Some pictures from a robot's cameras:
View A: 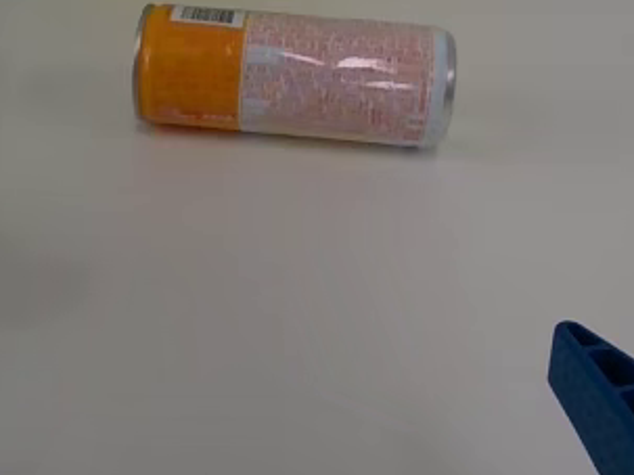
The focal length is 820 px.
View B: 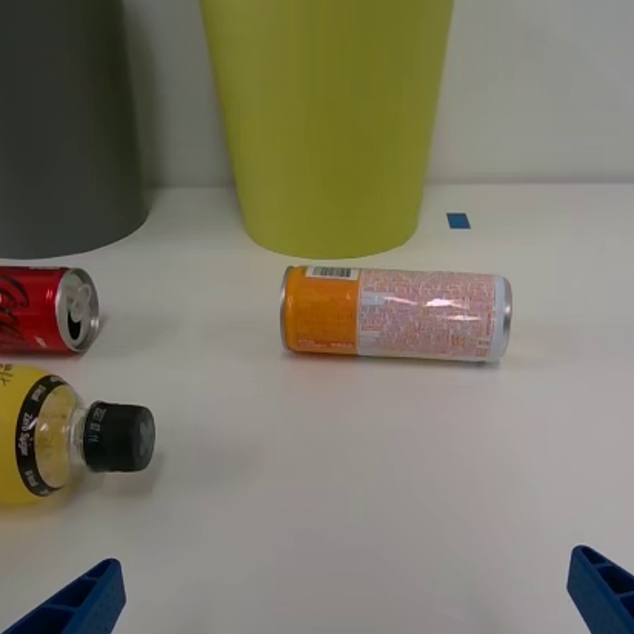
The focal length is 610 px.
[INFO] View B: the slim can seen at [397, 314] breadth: 5.2 cm
